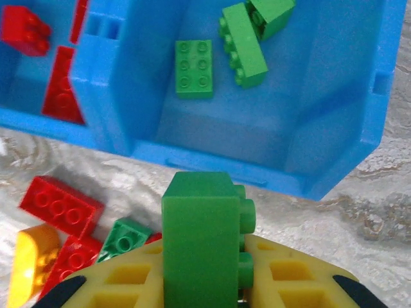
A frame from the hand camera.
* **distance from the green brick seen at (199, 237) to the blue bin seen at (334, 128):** 12.1 centimeters.
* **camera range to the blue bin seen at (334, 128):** 14.9 centimeters.
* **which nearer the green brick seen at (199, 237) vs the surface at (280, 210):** The green brick seen at (199, 237).
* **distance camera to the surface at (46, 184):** 21.9 centimeters.
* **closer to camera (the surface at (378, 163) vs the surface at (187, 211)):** The surface at (187, 211).
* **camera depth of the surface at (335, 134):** 14.6 centimeters.
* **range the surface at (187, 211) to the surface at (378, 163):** 23.6 centimeters.
